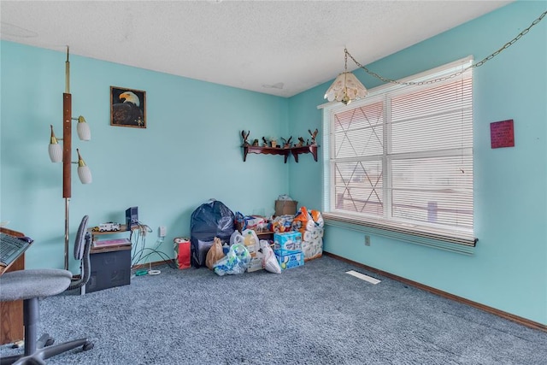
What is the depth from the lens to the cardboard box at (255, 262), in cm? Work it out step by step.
Opposite edges: (258, 252), (258, 270)
Physical size across the line of sight ≈ 21.8 cm
Size in the image = 270 - 252 = 18 px
Focal length ≈ 270 px
Depth = focal length · physical size / size in the image = 270 · 21.8 / 18 = 327.0 cm
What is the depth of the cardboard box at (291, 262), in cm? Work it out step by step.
Opposite edges: (278, 261), (304, 258)
Physical size across the line of sight ≈ 33.0 cm
Size in the image = √((304 - 278)² + (261 - 258)²) = 26 px
Depth = focal length · physical size / size in the image = 270 · 33.0 / 26 = 342.7 cm
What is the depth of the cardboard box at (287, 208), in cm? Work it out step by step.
Opposite edges: (274, 207), (297, 207)
Physical size across the line of sight ≈ 37.4 cm
Size in the image = 297 - 274 = 23 px
Depth = focal length · physical size / size in the image = 270 · 37.4 / 23 = 439.0 cm
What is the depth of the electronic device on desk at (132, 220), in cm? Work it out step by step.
Opposite edges: (130, 207), (130, 230)
Physical size across the line of sight ≈ 26.9 cm
Size in the image = 230 - 207 = 23 px
Depth = focal length · physical size / size in the image = 270 · 26.9 / 23 = 315.8 cm
